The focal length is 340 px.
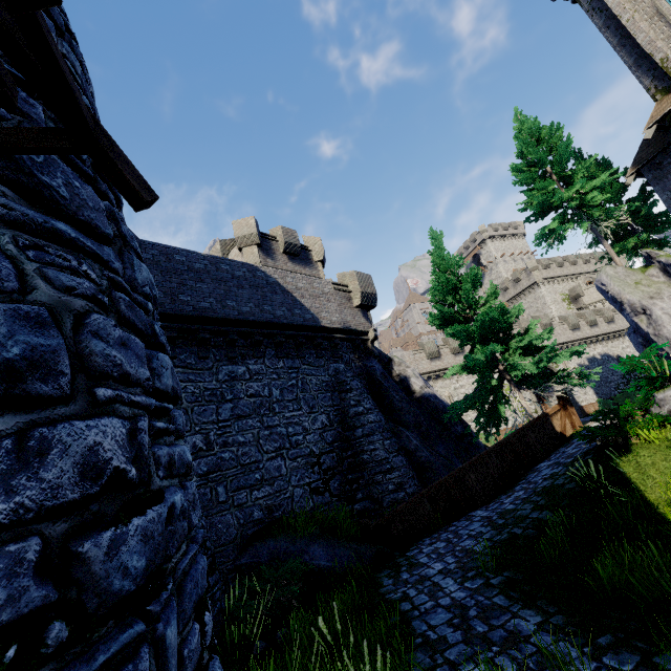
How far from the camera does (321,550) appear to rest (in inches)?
356

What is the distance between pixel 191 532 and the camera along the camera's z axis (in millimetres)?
3164

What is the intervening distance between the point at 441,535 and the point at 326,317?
9.16 m

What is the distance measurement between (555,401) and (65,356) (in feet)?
157

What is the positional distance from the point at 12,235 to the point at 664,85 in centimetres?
2499

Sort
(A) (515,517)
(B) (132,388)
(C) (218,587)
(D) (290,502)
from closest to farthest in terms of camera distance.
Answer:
(B) (132,388), (C) (218,587), (A) (515,517), (D) (290,502)

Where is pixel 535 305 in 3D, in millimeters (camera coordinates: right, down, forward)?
(32965, -4932, 55375)

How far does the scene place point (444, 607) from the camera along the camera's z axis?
5.74 meters

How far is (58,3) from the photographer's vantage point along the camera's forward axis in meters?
1.32

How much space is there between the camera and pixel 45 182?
248cm

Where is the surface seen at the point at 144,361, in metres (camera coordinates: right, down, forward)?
(-1.52, 0.20, 2.66)

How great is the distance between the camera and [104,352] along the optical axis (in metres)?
2.05

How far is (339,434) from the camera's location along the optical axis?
1338cm

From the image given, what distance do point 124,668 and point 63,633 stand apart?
41 cm

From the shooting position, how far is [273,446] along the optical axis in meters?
11.2

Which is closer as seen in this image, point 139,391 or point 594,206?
point 139,391

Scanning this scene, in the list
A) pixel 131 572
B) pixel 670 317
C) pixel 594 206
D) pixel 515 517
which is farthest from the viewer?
pixel 594 206

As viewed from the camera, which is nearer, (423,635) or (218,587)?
(423,635)

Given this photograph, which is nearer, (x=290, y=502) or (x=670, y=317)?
(x=290, y=502)

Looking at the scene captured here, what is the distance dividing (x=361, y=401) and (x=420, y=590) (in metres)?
7.83

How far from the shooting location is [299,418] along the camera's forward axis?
12.4 metres

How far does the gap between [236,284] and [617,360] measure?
1904 inches

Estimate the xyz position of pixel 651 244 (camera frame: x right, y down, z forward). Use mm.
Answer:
(19447, -5579, 20641)
